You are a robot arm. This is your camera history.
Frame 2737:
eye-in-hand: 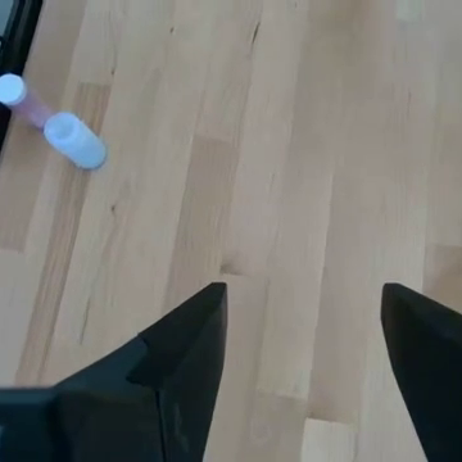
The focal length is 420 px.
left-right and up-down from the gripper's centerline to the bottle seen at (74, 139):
Left by 17.0 cm, up by 0.4 cm.
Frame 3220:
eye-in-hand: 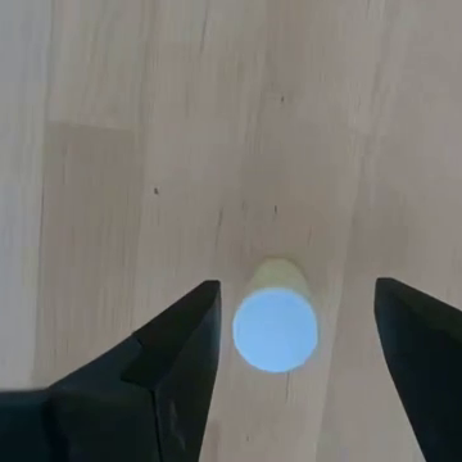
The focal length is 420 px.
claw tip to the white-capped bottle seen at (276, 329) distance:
2.1 cm.
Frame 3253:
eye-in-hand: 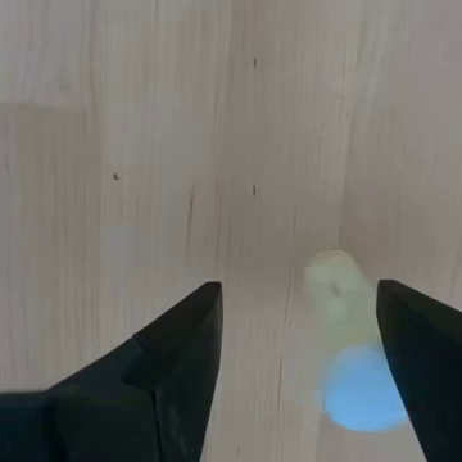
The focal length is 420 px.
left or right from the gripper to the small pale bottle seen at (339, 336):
Right.
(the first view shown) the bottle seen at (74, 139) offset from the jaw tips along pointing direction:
26.4 cm.
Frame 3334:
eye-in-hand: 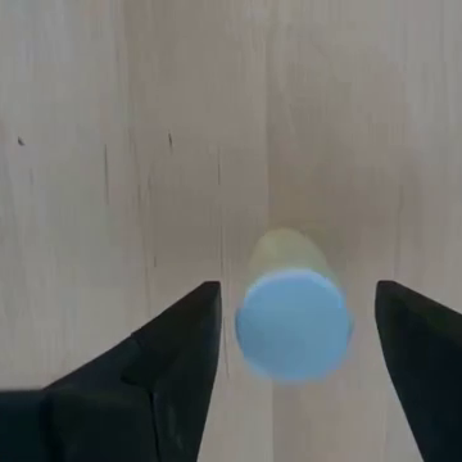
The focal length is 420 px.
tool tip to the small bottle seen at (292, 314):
1.1 cm.
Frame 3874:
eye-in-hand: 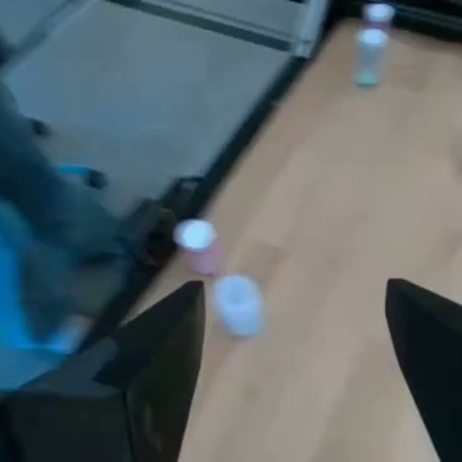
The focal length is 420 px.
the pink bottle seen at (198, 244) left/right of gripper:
Left.
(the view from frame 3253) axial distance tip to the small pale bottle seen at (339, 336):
4.6 cm.
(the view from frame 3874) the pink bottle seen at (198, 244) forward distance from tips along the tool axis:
21.8 cm.
